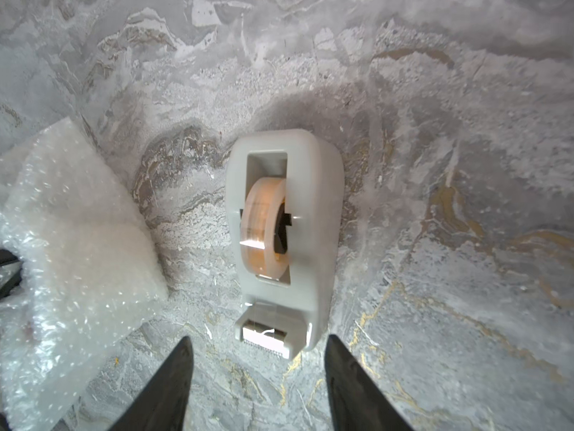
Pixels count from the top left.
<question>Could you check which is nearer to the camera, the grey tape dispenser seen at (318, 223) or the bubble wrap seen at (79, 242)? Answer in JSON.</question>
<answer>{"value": "grey tape dispenser"}</answer>
